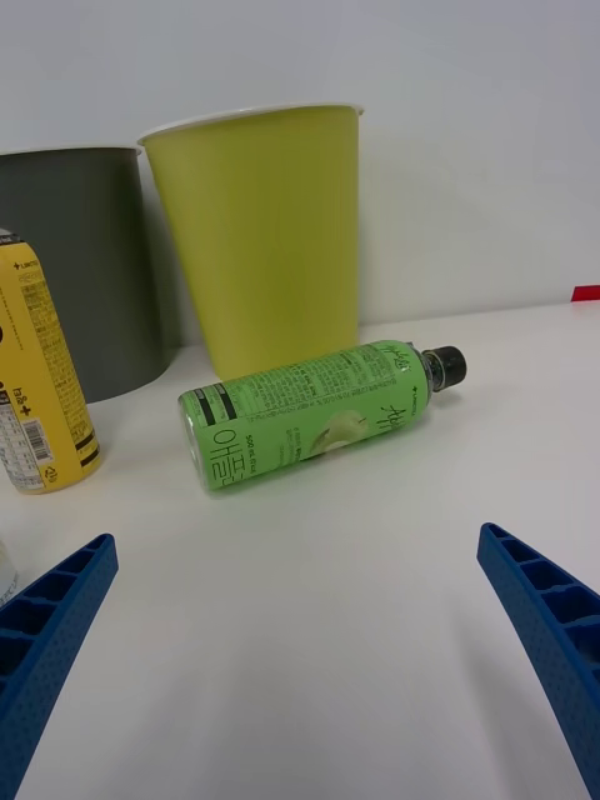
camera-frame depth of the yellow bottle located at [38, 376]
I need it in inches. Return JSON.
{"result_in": 12.3}
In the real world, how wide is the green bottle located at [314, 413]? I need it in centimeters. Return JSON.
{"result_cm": 6.1}
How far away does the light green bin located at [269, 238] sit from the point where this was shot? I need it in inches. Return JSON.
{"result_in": 16.2}
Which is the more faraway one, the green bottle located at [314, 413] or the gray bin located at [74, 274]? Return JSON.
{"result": "gray bin"}
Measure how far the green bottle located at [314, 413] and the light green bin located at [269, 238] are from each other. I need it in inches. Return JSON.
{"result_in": 7.2}
